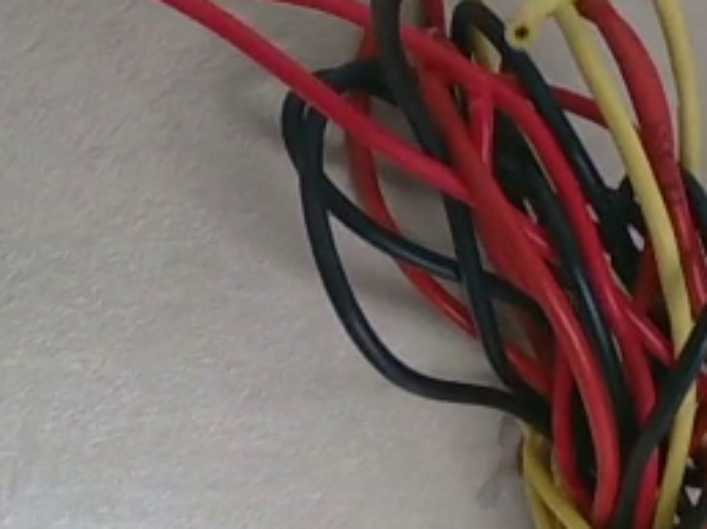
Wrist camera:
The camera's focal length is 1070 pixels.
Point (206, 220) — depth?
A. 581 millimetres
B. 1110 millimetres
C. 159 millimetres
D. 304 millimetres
C. 159 millimetres
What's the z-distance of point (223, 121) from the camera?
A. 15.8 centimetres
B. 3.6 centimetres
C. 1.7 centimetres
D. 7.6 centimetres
A. 15.8 centimetres
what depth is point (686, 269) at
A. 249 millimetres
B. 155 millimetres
B. 155 millimetres
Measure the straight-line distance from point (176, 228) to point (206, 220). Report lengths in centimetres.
0.5 centimetres
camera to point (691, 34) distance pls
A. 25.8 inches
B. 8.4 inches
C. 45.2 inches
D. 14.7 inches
B. 8.4 inches
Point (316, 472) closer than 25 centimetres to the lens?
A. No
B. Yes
B. Yes
